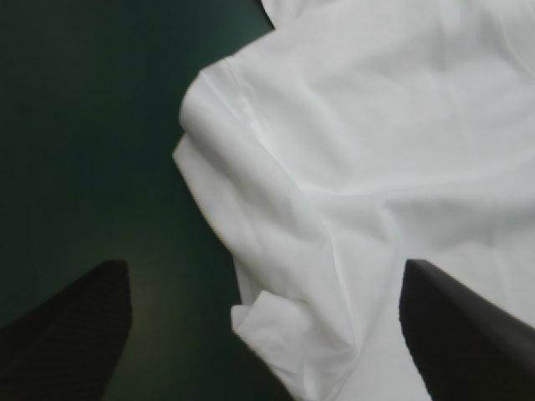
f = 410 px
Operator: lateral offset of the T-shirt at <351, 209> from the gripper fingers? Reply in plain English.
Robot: Seen from the wrist camera, the T-shirt at <351, 209> is offset from the fingertips by 5.3 cm to the right.
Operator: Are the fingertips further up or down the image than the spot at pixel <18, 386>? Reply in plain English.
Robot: The fingertips are further up in the image.
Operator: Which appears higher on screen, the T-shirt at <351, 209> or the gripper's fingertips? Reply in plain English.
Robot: The T-shirt at <351, 209> is higher in the image.
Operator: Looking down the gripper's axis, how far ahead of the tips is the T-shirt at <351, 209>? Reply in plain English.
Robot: In the pointing direction, the distance still to close between the jaws and the T-shirt at <351, 209> is 12.9 cm.
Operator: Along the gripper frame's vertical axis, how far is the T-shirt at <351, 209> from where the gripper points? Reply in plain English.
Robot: The up/down offset of the T-shirt at <351, 209> from the tool axis, in gripper coordinates, is 3.5 cm down.
